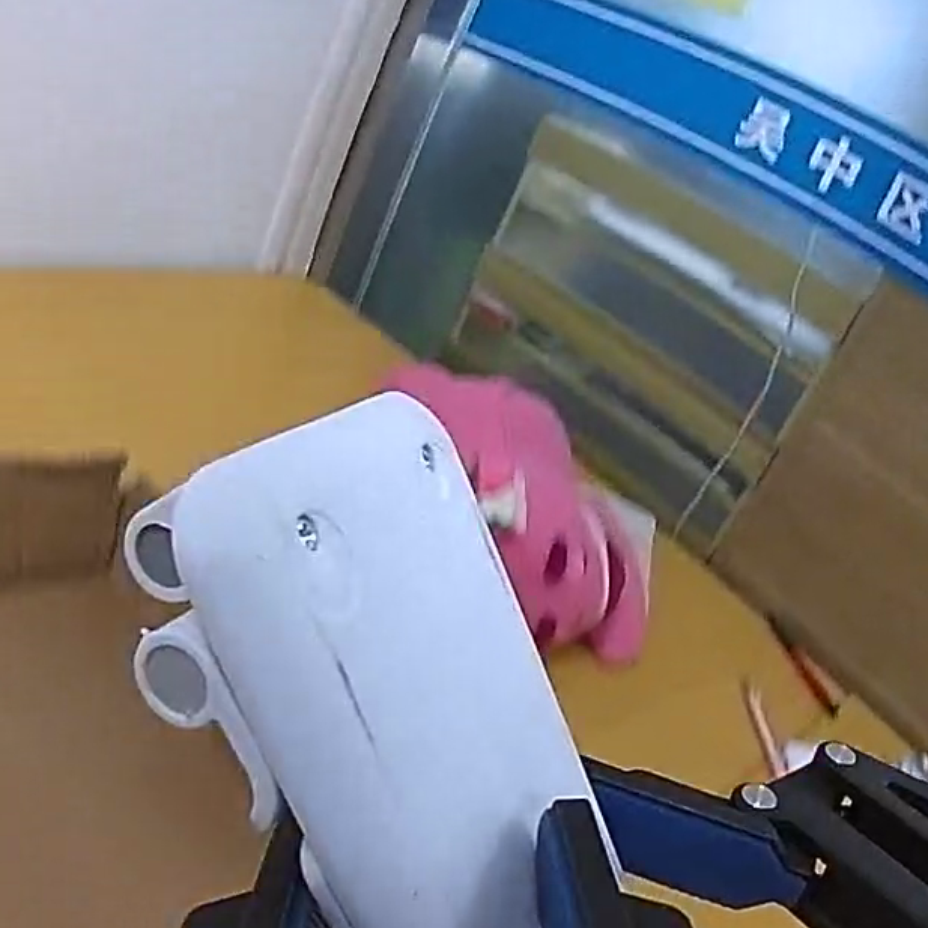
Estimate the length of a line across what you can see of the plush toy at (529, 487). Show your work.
Real size ≈ 25.8 cm
Endpoints: (464, 376), (630, 658)
Apparent size = √((630 - 464)² + (658 - 376)²) = 327 px
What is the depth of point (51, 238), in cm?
85.4
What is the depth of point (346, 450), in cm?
11.0
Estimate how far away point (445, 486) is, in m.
0.122
